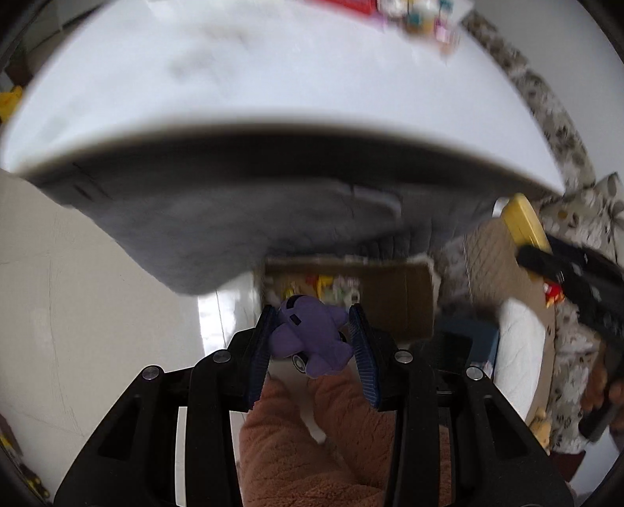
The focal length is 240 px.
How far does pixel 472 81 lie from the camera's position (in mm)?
194

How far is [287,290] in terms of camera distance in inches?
30.77

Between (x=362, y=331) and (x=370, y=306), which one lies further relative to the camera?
(x=370, y=306)

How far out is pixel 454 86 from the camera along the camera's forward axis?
0.544 feet

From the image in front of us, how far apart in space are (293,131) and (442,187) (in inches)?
7.70

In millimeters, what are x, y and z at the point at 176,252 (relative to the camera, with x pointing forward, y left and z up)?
(328, 205, 2)

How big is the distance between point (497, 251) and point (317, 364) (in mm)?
903

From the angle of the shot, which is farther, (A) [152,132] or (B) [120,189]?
(B) [120,189]

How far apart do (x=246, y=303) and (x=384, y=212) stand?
63.0cm

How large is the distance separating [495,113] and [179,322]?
0.917 metres

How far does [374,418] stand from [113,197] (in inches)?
20.42

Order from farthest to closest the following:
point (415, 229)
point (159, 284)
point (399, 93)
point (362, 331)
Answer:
point (159, 284)
point (415, 229)
point (399, 93)
point (362, 331)

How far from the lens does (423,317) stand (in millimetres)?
538

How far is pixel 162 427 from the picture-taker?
47 mm

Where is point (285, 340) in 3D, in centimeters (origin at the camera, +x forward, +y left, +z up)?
(9.7, 1.1, -3.6)

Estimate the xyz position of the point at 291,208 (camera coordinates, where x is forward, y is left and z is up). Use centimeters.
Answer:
(26.3, 2.2, 4.9)

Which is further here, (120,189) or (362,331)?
(120,189)

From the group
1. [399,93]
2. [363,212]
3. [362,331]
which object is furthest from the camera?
[363,212]

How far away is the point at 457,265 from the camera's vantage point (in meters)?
0.876

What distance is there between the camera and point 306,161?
0.161 m

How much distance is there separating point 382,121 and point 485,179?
17.1 cm

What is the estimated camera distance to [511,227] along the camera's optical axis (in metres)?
0.126

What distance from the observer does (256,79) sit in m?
0.102
